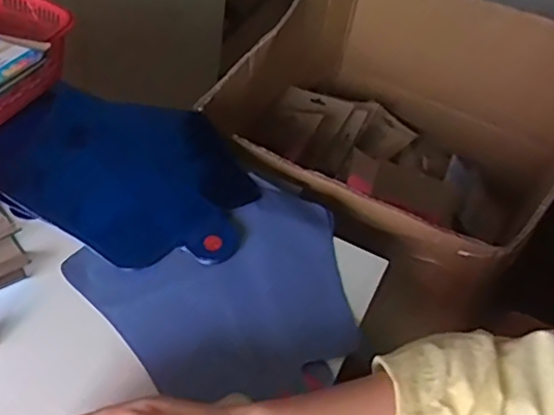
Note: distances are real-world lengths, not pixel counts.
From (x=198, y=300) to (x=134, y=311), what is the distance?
54 mm

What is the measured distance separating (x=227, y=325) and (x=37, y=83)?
1.108 feet

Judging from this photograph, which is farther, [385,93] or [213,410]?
[385,93]

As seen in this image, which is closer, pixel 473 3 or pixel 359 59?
pixel 473 3

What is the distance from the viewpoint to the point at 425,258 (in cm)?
64.7

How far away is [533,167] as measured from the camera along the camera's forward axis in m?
1.151

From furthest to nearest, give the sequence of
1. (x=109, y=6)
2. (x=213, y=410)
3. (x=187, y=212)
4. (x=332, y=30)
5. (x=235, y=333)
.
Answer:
1. (x=109, y=6)
2. (x=332, y=30)
3. (x=187, y=212)
4. (x=235, y=333)
5. (x=213, y=410)

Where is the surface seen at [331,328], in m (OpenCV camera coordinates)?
(0.040, 0.097, 0.485)

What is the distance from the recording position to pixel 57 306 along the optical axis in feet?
1.506

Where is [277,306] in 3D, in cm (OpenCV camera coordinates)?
(-0.2, 8.0, 49.0)

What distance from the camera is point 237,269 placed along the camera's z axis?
1.681 feet

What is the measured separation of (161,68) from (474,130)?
2.507 ft

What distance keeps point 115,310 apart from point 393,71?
78.6 centimetres

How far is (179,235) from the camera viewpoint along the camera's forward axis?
20.74 inches

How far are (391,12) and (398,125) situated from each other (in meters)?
0.191

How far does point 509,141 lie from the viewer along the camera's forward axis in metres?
1.126

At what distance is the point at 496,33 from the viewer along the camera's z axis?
97.3 cm

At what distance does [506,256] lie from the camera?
0.628 metres

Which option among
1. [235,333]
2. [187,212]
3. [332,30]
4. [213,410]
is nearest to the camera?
[213,410]

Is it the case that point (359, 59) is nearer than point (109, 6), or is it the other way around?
point (359, 59)

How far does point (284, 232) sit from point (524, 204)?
0.806m

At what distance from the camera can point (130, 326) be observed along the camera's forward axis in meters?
0.463

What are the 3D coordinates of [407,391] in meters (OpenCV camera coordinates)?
(0.073, 0.108, 0.364)
